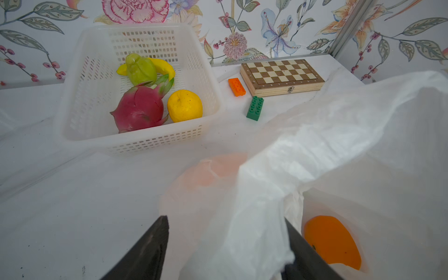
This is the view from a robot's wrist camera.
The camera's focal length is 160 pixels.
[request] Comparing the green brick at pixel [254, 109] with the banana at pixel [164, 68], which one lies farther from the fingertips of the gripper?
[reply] banana
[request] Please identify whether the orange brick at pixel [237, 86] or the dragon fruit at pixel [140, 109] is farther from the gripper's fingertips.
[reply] orange brick
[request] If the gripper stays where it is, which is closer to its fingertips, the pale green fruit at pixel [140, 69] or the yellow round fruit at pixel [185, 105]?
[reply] yellow round fruit
